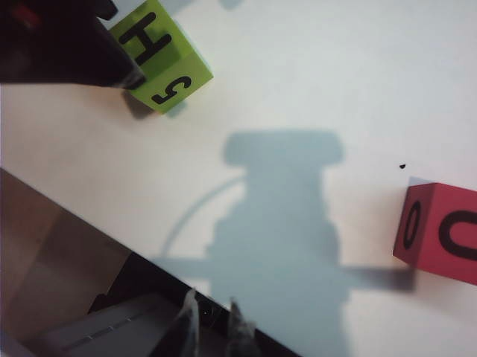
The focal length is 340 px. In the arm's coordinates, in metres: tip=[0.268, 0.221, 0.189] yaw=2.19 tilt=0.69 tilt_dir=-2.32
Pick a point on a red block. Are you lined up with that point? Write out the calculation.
Red block: at (436, 239)
Going straight down, the gripper lands at: (268, 254)
Gap right in the picture ≈ 0.098 m
Gap up in the picture ≈ 0.016 m
Picture right, in the arm's axes = (cos(yaw), sin(yaw)) = (cos(2.19), sin(2.19)) = (-0.580, 0.814)
Picture up, in the arm's axes = (-sin(yaw), cos(yaw)) = (-0.814, -0.580)
Move = gap right × picture right + gap up × picture up = 0.098 × (-0.580, 0.814) + 0.016 × (-0.814, -0.580) = (-0.070, 0.070) m
Target = tip + move = (0.268, 0.221) + (-0.070, 0.070) = (0.198, 0.291) m
Distance to move = √((-0.070)² + 0.070²) = 0.099 m
Lined up (within 0.02 m)? 0.099 ≥ 0.02, so no
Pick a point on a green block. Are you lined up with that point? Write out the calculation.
Green block: at (147, 33)
Going straight down, the gripper lands at: (268, 254)
Gap right in the picture ≈ -0.077 m
Gap up in the picture ≈ 0.147 m
Picture right, in the arm's axes = (cos(yaw), sin(yaw)) = (cos(2.19), sin(2.19)) = (-0.580, 0.814)
Picture up, in the arm's axes = (-sin(yaw), cos(yaw)) = (-0.814, -0.580)
Move = gap right × picture right + gap up × picture up = -0.077 × (-0.580, 0.814) + 0.147 × (-0.814, -0.580) = (-0.075, -0.148) m
Target = tip + move = (0.268, 0.221) + (-0.075, -0.148) = (0.193, 0.073) m
Distance to move = √((-0.075)² + (-0.148)²) = 0.166 m
Lined up (within 0.02 m)? 0.166 ≥ 0.02, so no
